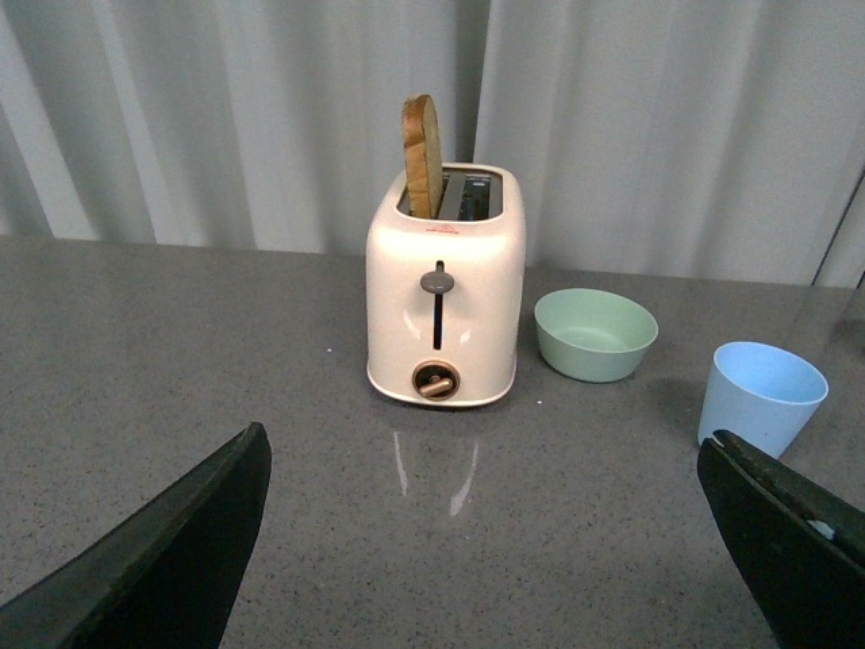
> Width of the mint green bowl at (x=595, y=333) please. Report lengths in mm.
115
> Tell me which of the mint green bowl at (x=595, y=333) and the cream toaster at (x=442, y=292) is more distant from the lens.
mint green bowl
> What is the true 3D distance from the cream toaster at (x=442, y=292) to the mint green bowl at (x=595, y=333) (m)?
0.269
